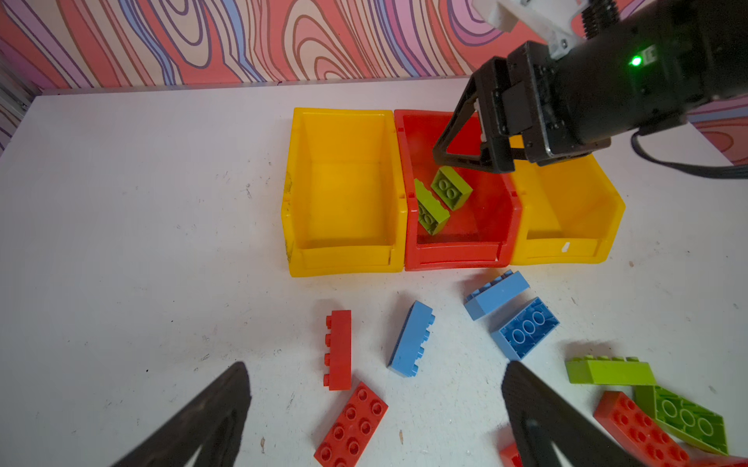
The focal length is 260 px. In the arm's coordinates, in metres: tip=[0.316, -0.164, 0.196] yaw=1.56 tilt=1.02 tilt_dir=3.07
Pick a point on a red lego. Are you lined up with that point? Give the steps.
Red lego: at (341, 448)
Where the gripper would land if lowered straight down: (354, 394)
Error right in the image ≈ -0.010 m
Error up in the image ≈ -0.036 m
Image right, in the arm's axes = (cos(yaw), sin(yaw)) = (cos(1.56), sin(1.56)) = (0.011, 1.000)
Image up, in the arm's axes = (-sin(yaw), cos(yaw)) = (-1.000, 0.011)
Move = error right * image right + error up * image up = -0.010 * (0.011, 1.000) + (-0.036) * (-1.000, 0.011) = (0.036, -0.010) m
Goal = tip + move = (0.316, -0.164) + (0.036, -0.010) = (0.352, -0.174) m
Length of the move = sqrt(0.036^2 + (-0.010)^2) = 0.037 m
Lined up (within 0.02 m)? 0.037 >= 0.02, so no
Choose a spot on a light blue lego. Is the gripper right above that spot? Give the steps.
Light blue lego: at (414, 334)
Where the gripper would land if lowered straight down: (354, 394)
Error right in the image ≈ 0.056 m
Error up in the image ≈ 0.046 m
Image right, in the arm's axes = (cos(yaw), sin(yaw)) = (cos(1.56), sin(1.56)) = (0.011, 1.000)
Image up, in the arm's axes = (-sin(yaw), cos(yaw)) = (-1.000, 0.011)
Move = error right * image right + error up * image up = 0.056 * (0.011, 1.000) + 0.046 * (-1.000, 0.011) = (-0.045, 0.057) m
Goal = tip + move = (0.316, -0.164) + (-0.045, 0.057) = (0.271, -0.107) m
Length of the move = sqrt((-0.045)^2 + 0.057^2) = 0.073 m
Lined up (within 0.02 m)? 0.073 >= 0.02, so no
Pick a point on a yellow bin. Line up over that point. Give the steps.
Yellow bin: at (344, 211)
Where the gripper would land if lowered straight down: (354, 394)
Error right in the image ≈ -0.020 m
Error up in the image ≈ 0.192 m
Image right, in the arm's axes = (cos(yaw), sin(yaw)) = (cos(1.56), sin(1.56)) = (0.011, 1.000)
Image up, in the arm's axes = (-sin(yaw), cos(yaw)) = (-1.000, 0.011)
Move = error right * image right + error up * image up = -0.020 * (0.011, 1.000) + 0.192 * (-1.000, 0.011) = (-0.192, -0.018) m
Goal = tip + move = (0.316, -0.164) + (-0.192, -0.018) = (0.124, -0.182) m
Length of the move = sqrt((-0.192)^2 + (-0.018)^2) = 0.193 m
Already lined up (within 0.02 m)? 0.193 >= 0.02, so no
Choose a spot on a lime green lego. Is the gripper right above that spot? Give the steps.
Lime green lego: at (450, 187)
Where the gripper would land if lowered straight down: (354, 394)
Error right in the image ≈ 0.114 m
Error up in the image ≈ 0.212 m
Image right, in the arm's axes = (cos(yaw), sin(yaw)) = (cos(1.56), sin(1.56)) = (0.011, 1.000)
Image up, in the arm's axes = (-sin(yaw), cos(yaw)) = (-1.000, 0.011)
Move = error right * image right + error up * image up = 0.114 * (0.011, 1.000) + 0.212 * (-1.000, 0.011) = (-0.211, 0.116) m
Goal = tip + move = (0.316, -0.164) + (-0.211, 0.116) = (0.105, -0.048) m
Length of the move = sqrt((-0.211)^2 + 0.116^2) = 0.241 m
Lined up (within 0.02 m)? 0.241 >= 0.02, so no
